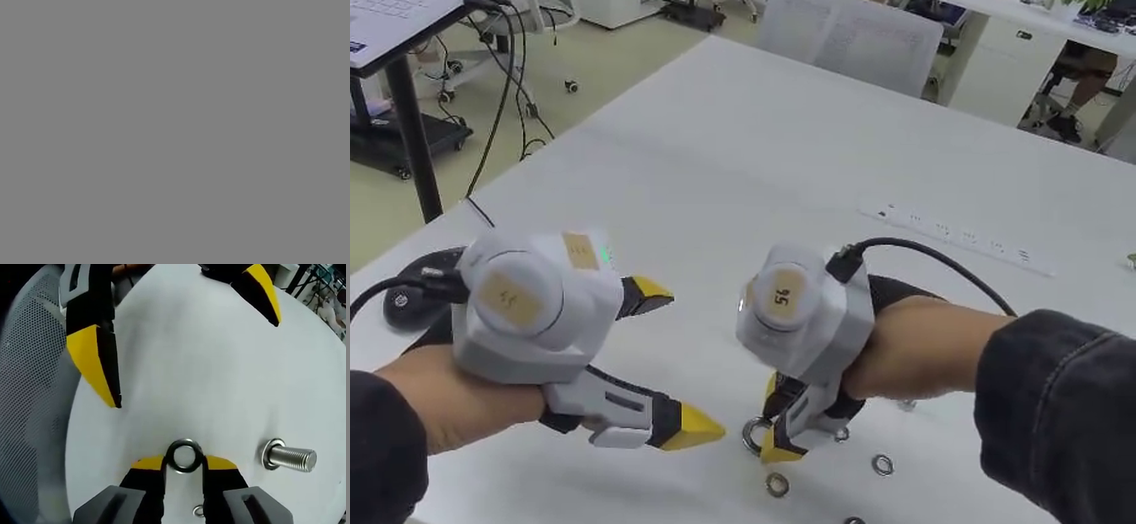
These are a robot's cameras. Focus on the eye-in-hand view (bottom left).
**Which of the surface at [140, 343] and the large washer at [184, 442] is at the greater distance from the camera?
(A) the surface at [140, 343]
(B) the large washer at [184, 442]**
(A) the surface at [140, 343]

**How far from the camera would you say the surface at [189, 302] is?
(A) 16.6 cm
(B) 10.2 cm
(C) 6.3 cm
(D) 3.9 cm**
(A) 16.6 cm

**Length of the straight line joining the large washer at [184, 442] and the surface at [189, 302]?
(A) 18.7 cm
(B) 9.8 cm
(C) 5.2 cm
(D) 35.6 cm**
(A) 18.7 cm

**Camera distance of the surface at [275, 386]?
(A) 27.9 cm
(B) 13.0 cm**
(B) 13.0 cm

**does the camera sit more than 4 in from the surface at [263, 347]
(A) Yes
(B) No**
(A) Yes

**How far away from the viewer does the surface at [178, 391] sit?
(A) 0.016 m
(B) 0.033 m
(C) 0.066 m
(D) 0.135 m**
(D) 0.135 m

